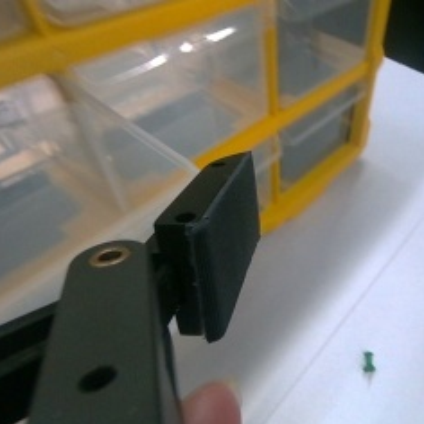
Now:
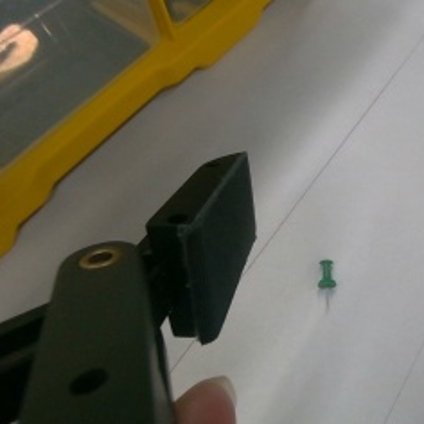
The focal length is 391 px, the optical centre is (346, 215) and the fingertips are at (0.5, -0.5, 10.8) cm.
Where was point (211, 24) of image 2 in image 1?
[299, 194]
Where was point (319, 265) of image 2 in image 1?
[364, 356]
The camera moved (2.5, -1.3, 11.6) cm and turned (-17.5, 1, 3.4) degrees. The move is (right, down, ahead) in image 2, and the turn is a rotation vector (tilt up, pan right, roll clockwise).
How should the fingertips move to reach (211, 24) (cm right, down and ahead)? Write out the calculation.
Match in image 1: (299, 194)
Lens distortion: small
Without the rotation = (299, 194) rotated by (17.5, -1, -3.4) degrees = (284, 71)
Parallax in x = 284 - 211 = 73 px
Pixels from centre = 284 - 346 = -62 px
Depth = (focal length * move right - pixels from centre * move ahead) / parallax = (391 * 2.5 - (-62) * 11.6) / 73 = (977.5 - (-719.2)) / 73 = 1696.7 / 73 = 23.2 cm
Right of the camera ≈ -8.2 cm
Down from the camera ≈ -11.5 cm
Offset = (right, down, depth) - fingertips = (-8.2, -11.5, 23.2) - (0.5, -0.5, 10.8) = (-8.7, -11.0, 12.4) cm
Would the fingertips close on that exact spot? no
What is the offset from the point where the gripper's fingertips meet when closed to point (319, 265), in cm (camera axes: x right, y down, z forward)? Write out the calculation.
Match in image 1: (364, 356)
Lens distortion: small
Without the rotation = (364, 356) rotated by (17.5, -1, -3.4) degrees = (361, 230)
Parallax in x = 361 - 319 = 42 px
Pixels from centre = 361 - 346 = 15 px
Depth = (focal length * move right - pixels from centre * move ahead) / parallax = (391 * 2.5 - 15 * 11.6) / 42 = (977.5 - 174) / 42 = 803.5 / 42 = 19.1 cm
Right of the camera = (x - centre x) * depth / focal length = (319 - 346) * 19.1 / 391 = -1.3 cm
Down from the camera = (y - centre y) * depth / focal length = (265 - 215) * 19.1 / 391 = 2.4 cm
Offset = (right, down, depth) - fingertips = (-1.3, 2.4, 19.1) - (0.5, -0.5, 10.8) = (-1.8, 2.9, 8.3) cm
Would the fingertips close on that exact spot? no
